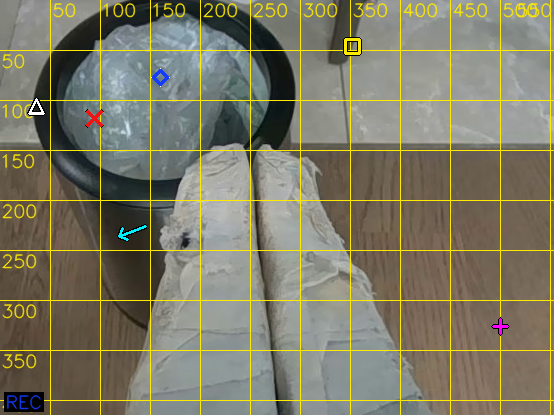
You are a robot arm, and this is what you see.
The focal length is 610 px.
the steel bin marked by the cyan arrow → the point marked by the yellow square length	55.2 centimeters
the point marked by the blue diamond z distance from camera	48.7 centimeters
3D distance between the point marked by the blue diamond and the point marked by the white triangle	10.1 centimeters
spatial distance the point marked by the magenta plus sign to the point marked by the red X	53.8 centimeters
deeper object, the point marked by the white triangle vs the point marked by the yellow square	the point marked by the yellow square
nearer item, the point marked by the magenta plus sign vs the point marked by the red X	the point marked by the red X
